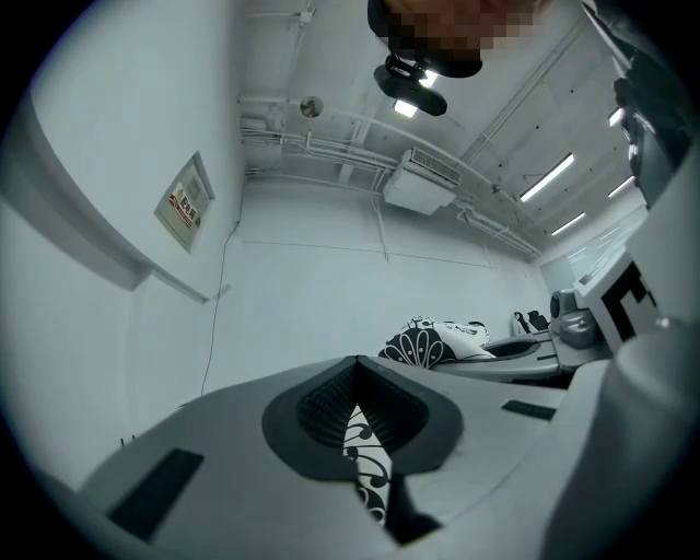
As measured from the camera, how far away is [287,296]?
1189 mm

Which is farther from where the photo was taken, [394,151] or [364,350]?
[394,151]

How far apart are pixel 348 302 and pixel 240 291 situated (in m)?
0.841

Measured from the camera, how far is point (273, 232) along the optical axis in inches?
51.02

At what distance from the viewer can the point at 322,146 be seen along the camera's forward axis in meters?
1.237

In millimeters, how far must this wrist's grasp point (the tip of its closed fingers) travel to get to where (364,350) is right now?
1266

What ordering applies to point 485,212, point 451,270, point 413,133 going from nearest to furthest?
point 413,133, point 451,270, point 485,212

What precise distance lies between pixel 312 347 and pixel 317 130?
1817 mm

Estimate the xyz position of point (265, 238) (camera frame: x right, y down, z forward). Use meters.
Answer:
(-0.722, -0.328, 1.255)

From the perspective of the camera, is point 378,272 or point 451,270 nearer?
point 378,272

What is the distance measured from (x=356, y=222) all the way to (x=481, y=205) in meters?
2.217

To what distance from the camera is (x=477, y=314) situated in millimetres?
1820

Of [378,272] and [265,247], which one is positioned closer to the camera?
[265,247]

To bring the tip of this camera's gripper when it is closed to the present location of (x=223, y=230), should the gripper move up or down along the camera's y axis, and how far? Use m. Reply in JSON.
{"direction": "up", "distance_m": 0.418}

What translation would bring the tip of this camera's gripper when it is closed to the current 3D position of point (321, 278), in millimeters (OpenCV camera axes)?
(-263, -55, 1206)

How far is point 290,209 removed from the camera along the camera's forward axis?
55.21 inches

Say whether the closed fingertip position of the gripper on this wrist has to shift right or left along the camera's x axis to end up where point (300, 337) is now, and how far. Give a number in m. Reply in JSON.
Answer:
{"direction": "left", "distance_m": 0.391}

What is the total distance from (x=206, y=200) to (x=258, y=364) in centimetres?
114.2

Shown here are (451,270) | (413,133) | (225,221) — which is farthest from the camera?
(451,270)

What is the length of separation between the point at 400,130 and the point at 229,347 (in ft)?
7.108

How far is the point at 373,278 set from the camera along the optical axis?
57.80 inches

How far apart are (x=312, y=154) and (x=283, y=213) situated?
0.602m

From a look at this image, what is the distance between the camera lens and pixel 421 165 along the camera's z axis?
1289mm

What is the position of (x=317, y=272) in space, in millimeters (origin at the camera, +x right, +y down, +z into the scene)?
(-283, -46, 1321)

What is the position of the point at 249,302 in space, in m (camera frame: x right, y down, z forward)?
(-0.751, 0.175, 1.090)

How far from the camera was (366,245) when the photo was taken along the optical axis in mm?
1548

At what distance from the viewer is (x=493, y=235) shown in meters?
2.218
